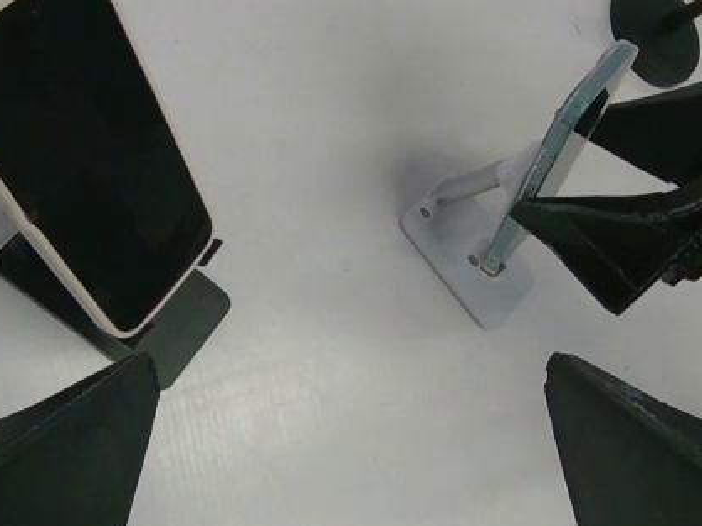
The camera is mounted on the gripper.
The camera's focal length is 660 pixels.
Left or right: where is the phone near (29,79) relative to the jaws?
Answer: left
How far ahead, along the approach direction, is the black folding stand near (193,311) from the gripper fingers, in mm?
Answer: 151
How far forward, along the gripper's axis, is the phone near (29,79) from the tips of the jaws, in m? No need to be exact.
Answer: 0.11
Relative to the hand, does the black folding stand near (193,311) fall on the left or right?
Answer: left
